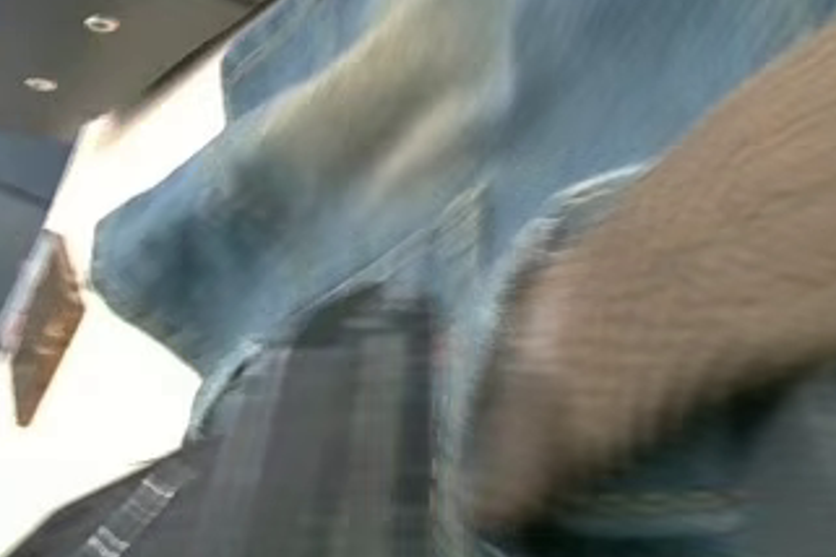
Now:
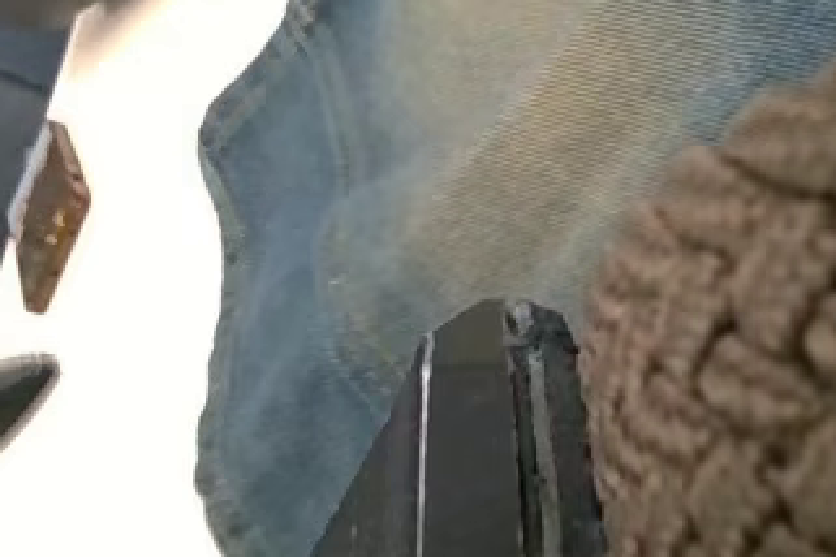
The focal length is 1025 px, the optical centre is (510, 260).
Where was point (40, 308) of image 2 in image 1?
[24, 420]
